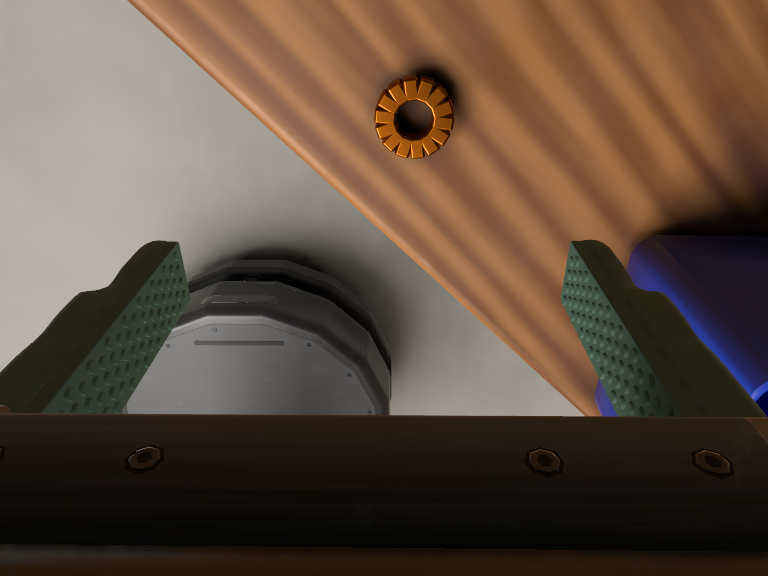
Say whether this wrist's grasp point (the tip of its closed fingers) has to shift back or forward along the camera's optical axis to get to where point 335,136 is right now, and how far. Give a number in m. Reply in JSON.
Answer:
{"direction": "forward", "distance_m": 0.131}

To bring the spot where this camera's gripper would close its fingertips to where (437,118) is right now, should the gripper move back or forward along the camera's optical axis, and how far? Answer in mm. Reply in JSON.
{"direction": "forward", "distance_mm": 113}

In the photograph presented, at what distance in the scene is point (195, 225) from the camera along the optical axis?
1.184 meters

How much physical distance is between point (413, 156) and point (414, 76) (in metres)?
0.039

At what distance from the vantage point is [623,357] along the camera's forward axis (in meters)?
0.120

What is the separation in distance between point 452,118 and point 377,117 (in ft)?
0.122

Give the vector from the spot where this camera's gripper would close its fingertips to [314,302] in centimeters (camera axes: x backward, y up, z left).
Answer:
(-91.1, -3.3, 13.1)

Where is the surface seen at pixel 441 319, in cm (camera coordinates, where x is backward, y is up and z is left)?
(-128.9, -7.3, -13.3)

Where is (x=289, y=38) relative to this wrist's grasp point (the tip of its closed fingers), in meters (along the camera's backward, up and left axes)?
(-0.108, 0.116, 0.043)

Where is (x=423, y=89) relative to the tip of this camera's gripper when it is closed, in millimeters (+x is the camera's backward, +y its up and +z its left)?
(-107, 91, -22)

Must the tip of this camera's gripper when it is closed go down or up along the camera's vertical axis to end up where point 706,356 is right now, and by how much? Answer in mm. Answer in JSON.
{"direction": "down", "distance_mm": 18}

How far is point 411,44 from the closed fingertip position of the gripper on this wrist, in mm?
157

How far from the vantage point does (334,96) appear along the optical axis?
285 millimetres

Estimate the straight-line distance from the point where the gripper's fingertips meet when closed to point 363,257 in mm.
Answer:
1052

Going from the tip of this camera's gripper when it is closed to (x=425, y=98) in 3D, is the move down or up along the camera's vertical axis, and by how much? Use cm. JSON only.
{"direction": "up", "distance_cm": 8.7}

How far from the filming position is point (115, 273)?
1.246 m

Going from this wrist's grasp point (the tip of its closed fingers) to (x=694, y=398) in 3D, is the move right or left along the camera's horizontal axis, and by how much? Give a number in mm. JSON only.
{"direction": "right", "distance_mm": 58}

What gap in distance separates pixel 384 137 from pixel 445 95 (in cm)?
3.6

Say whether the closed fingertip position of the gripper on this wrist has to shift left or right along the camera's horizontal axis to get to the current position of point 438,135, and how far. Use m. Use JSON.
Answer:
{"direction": "right", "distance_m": 0.031}

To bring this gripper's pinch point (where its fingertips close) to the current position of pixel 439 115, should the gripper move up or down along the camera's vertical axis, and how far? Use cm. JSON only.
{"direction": "up", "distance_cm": 8.0}
